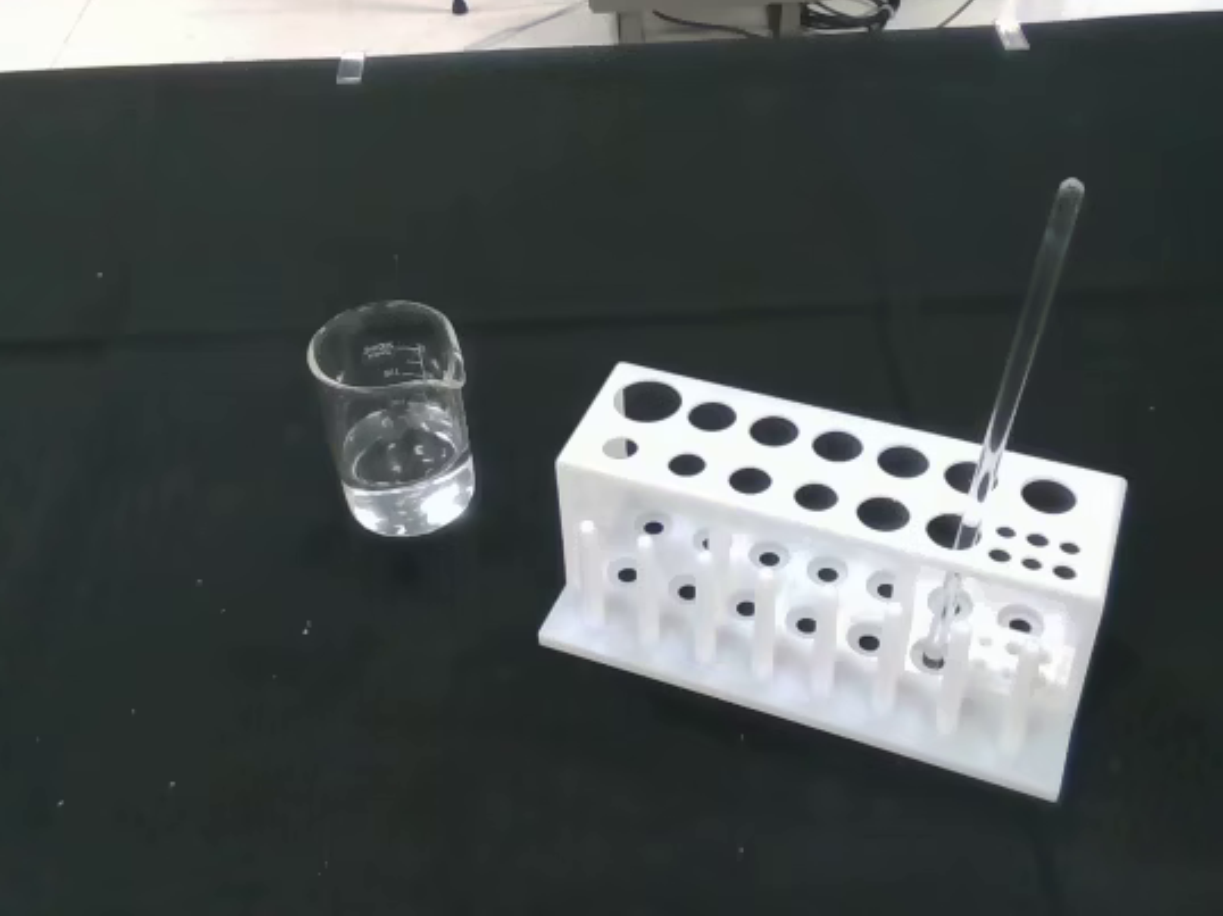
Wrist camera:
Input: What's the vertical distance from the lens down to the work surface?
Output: ~50 cm
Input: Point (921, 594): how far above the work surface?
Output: ~6 cm
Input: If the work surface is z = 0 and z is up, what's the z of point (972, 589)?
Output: ~8 cm
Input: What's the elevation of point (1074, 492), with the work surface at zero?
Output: ~9 cm
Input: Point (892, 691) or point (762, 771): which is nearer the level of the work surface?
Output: point (762, 771)
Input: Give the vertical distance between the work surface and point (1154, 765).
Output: ~0 cm
